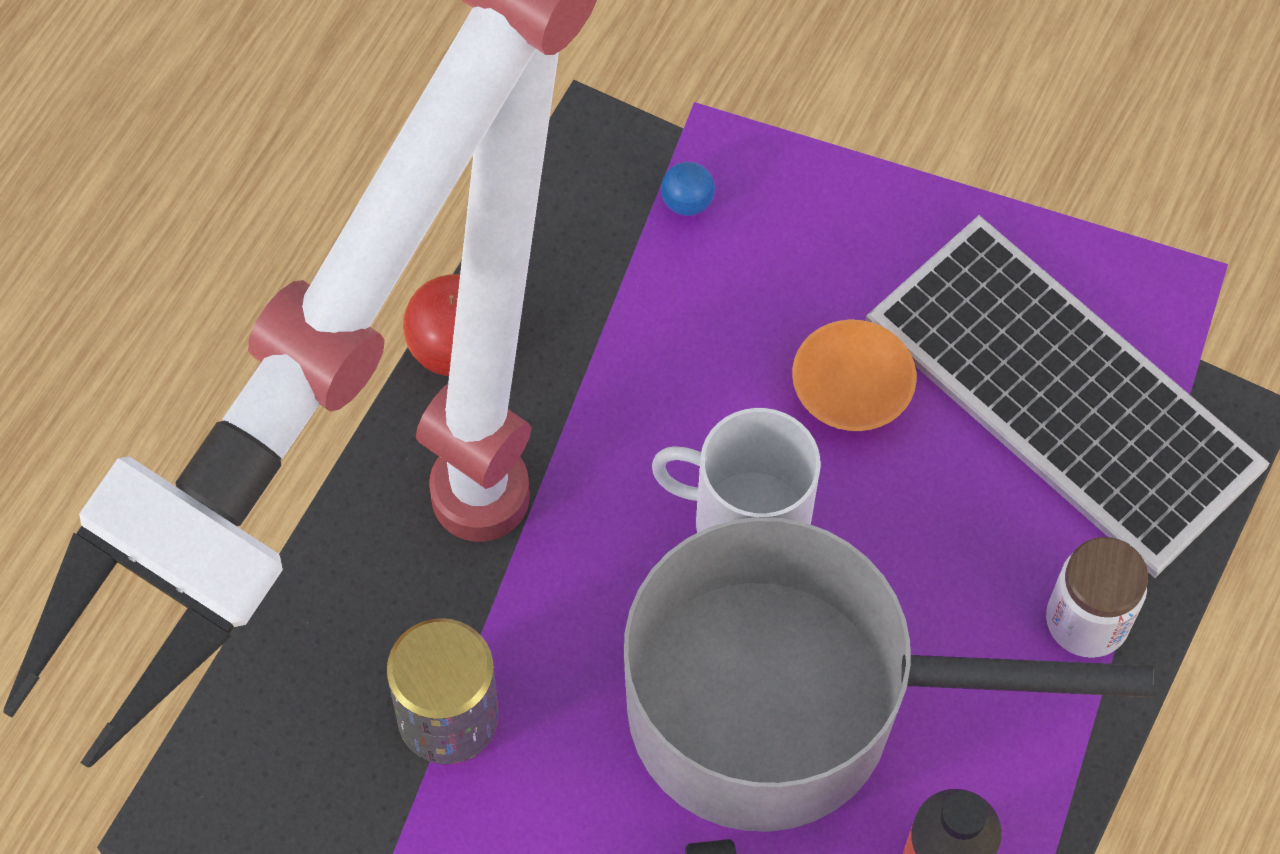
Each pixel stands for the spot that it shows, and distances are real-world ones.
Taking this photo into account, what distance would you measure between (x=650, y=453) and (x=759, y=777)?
0.889 ft

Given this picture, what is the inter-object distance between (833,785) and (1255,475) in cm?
43.3

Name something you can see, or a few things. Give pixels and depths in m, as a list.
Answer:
- jar [1097, 597]: 1.924 m
- can [443, 690]: 1.873 m

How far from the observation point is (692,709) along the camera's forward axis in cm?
198.1

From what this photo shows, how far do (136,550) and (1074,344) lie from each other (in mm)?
815

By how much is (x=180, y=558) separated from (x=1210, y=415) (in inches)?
33.67

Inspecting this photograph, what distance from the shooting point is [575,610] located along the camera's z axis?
2.017 metres

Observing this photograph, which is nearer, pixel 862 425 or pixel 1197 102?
pixel 862 425

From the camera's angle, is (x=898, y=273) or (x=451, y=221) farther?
(x=451, y=221)

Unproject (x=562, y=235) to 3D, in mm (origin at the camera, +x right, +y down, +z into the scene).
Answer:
(-62, -152, 2153)

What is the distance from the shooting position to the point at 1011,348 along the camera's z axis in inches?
82.46

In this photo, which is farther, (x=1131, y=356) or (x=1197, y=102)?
(x=1197, y=102)

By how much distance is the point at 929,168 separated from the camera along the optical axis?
3.233 meters

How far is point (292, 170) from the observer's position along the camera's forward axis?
10.574 feet

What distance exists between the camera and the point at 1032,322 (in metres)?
2.104

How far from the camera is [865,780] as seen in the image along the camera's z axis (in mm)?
1955

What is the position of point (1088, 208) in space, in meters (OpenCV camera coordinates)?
(0.532, -0.259, 3.211)

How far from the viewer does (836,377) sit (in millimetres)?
2097
